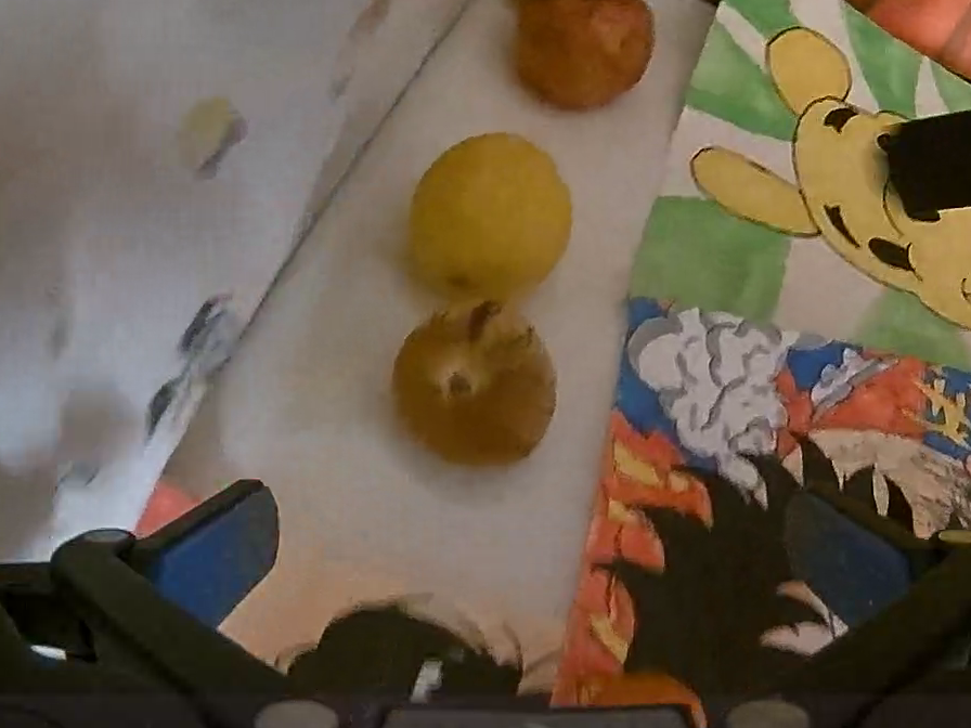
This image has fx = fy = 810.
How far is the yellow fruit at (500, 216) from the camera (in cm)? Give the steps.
Physical size ≈ 5.4 cm
Opposite edges: (410, 216), (570, 216)
Size in the image = 570 - 410 = 160 px
Distance from the camera = focal length * physical size / size in the image = 810 * 5.4 / 160 = 27.3 cm
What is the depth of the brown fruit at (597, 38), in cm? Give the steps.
Physical size ≈ 6.0 cm
Opposite edges: (517, 35), (653, 41)
Size in the image = sqrt((653 - 517)^2 + (41 - 35)^2) = 136 px
Distance from the camera = focal length * physical size / size in the image = 810 * 6.0 / 136 = 35.7 cm
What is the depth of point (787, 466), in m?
0.264
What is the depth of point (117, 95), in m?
0.114
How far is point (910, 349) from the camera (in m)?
0.294
